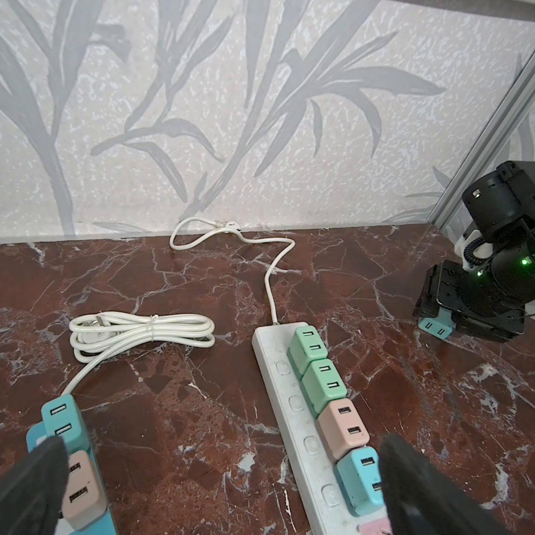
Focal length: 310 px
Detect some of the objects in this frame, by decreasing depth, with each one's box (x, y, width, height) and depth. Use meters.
coiled white cable: [63, 217, 232, 178], 0.379 m
pink plug adapter: [316, 398, 54, 64], 0.292 m
pink plug adapter: [61, 450, 46, 80], 0.231 m

